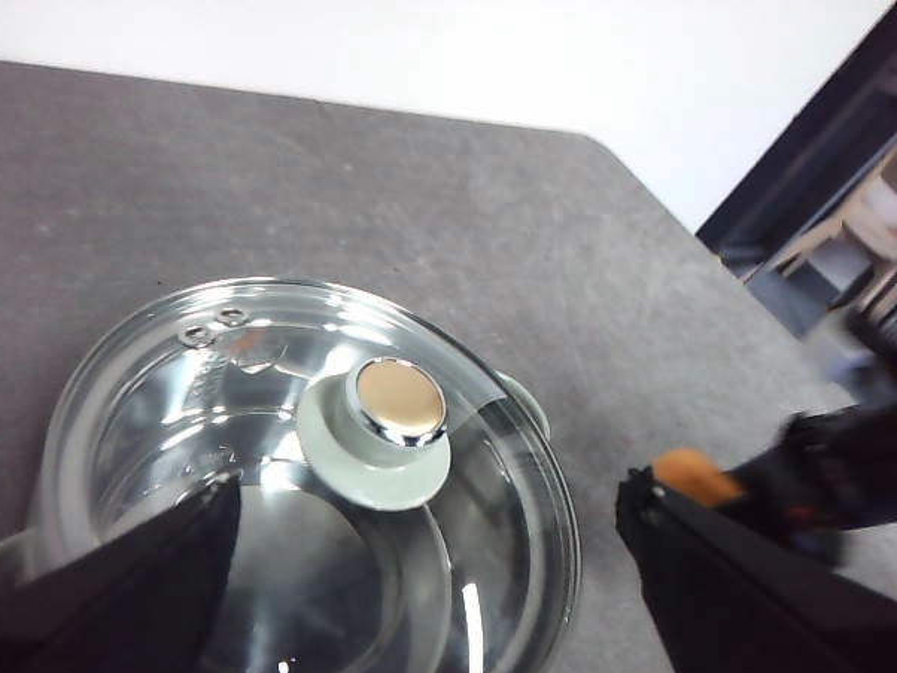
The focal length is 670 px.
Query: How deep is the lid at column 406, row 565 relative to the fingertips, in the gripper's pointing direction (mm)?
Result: About 213 millimeters
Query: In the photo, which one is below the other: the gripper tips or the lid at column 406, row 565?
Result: The lid at column 406, row 565
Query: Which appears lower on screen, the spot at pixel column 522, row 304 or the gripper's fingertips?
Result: The gripper's fingertips
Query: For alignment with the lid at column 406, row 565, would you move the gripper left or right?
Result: Left
